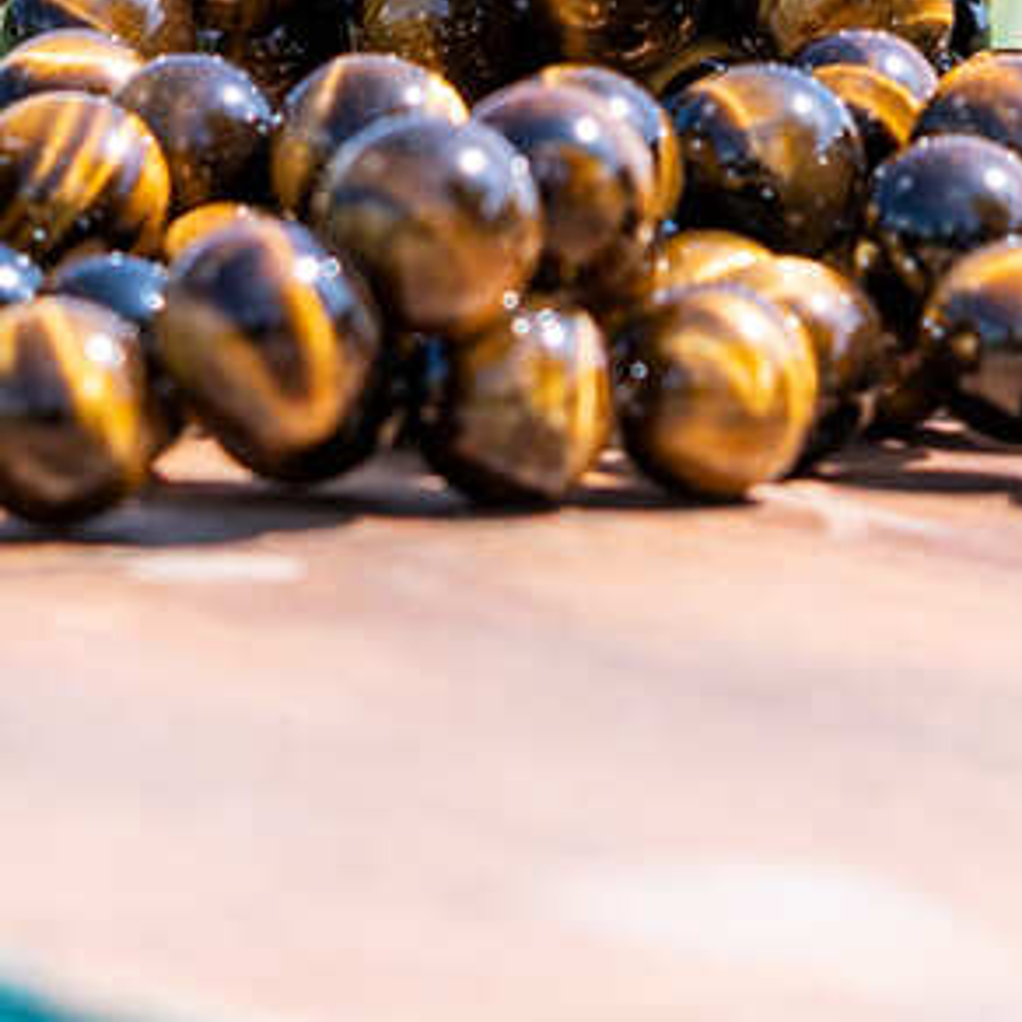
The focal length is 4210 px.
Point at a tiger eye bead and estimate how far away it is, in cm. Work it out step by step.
Pixel: (274, 348)
Edges: (215, 232), (337, 474)
Span in the image = √((337 - 215)² + (474 - 232)²) = 271 px
True span ≈ 1.0 cm
Distance from the camera = focal length × true span / span in the image = 4210 × 1.0 / 271 = 15.5 cm
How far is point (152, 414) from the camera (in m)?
0.158
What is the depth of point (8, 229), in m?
0.171
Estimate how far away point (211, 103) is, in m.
0.175
